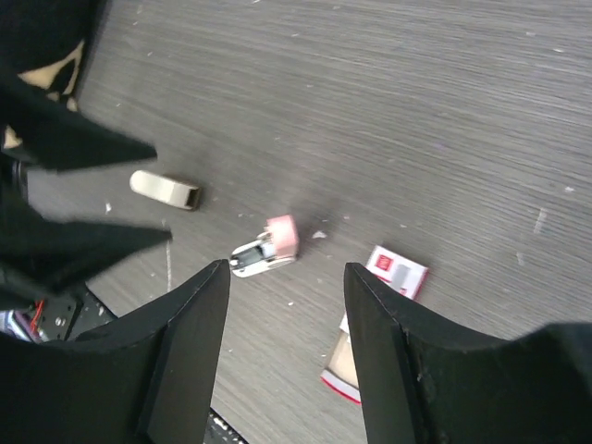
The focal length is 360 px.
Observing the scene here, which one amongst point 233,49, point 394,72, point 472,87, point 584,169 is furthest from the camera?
point 233,49

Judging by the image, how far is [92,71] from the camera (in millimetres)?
477

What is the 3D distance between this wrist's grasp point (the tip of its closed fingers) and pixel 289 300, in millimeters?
165

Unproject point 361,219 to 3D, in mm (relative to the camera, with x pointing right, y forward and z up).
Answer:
(55, 285, 5)

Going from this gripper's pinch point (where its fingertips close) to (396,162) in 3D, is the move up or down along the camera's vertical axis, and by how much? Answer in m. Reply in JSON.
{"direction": "up", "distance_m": 0.066}

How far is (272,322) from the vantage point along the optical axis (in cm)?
31.5

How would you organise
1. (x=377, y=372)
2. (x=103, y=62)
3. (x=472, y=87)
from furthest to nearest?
1. (x=103, y=62)
2. (x=472, y=87)
3. (x=377, y=372)

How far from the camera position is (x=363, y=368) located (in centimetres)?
11.0

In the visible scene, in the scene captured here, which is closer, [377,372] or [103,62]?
[377,372]

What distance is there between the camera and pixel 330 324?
0.289 m

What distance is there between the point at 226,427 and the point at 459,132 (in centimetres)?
31.4

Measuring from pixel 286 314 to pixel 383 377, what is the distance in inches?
8.95

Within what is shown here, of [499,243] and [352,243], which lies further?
[352,243]

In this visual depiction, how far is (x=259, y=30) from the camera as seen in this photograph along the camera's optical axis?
1.149 feet

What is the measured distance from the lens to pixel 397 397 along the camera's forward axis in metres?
0.075

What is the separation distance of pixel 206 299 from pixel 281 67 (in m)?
0.280

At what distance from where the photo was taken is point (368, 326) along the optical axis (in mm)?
102

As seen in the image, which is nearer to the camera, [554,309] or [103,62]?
[554,309]

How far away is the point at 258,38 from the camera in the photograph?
0.350m

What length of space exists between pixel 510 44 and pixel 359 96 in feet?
0.354

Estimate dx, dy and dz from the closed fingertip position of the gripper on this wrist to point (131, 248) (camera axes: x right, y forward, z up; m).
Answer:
(-0.096, 0.075, 0.004)

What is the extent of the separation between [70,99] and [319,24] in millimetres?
358

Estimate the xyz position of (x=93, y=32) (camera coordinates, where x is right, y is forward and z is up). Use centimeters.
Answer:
(-26.4, 48.2, 25.9)

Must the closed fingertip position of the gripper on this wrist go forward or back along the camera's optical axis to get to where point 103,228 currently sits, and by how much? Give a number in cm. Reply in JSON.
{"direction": "forward", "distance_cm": 5.5}

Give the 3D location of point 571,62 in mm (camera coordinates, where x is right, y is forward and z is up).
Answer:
(178, 229, 104)

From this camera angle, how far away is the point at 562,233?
0.223 meters

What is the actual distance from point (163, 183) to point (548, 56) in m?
0.317
